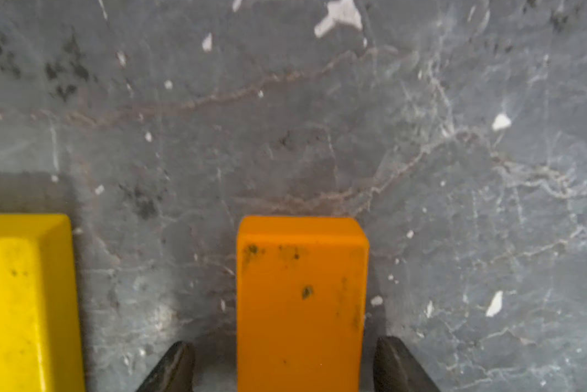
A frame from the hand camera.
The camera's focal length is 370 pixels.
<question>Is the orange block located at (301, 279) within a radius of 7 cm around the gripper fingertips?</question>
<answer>Yes</answer>
